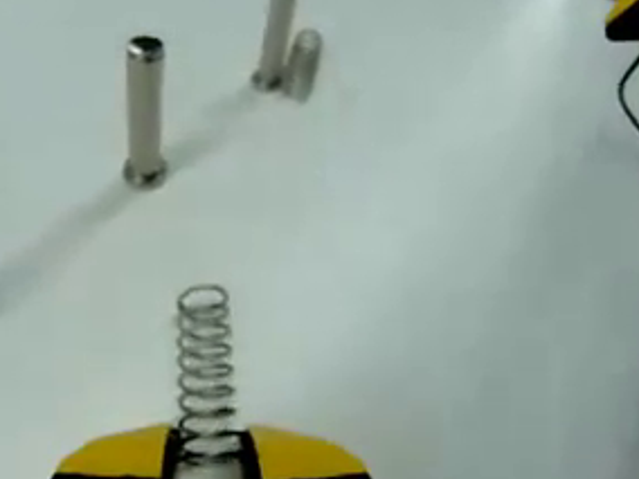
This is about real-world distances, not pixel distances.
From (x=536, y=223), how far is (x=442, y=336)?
0.093 meters

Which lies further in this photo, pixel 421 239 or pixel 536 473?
pixel 421 239

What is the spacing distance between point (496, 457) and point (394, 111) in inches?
6.75

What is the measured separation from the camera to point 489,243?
200 millimetres

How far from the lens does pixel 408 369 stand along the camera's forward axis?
0.153 meters

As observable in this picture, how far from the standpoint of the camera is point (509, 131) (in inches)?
10.42

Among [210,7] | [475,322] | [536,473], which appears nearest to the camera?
[536,473]

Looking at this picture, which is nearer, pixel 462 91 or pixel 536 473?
pixel 536 473

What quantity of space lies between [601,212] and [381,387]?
0.186 metres

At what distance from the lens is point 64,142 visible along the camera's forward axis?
17.0 centimetres

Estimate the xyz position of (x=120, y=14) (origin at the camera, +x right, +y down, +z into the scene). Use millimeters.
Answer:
(-112, -133, 241)

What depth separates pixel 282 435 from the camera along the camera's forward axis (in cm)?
10.2

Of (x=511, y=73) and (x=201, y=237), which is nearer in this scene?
(x=201, y=237)

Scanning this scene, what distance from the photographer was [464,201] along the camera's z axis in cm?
21.2

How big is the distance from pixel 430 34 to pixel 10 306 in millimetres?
316

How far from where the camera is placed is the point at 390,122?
0.770 feet

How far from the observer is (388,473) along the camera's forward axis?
13.0 cm

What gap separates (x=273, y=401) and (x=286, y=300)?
0.116ft

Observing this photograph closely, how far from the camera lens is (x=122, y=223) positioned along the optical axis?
0.156 metres

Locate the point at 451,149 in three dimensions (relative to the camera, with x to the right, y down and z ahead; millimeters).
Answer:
(68, -44, 235)

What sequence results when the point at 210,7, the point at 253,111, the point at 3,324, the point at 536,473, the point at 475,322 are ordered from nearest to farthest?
the point at 3,324 < the point at 536,473 < the point at 475,322 < the point at 253,111 < the point at 210,7

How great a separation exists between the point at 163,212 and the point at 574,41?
0.482m

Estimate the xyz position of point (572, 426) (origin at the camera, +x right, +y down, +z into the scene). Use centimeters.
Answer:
(10.1, 7.1, 15.6)
